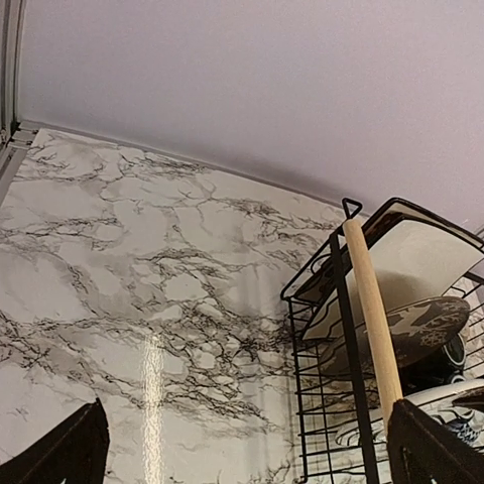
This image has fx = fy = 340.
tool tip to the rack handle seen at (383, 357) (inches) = 7.8
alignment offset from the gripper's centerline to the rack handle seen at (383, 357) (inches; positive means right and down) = 4.4, 3.8
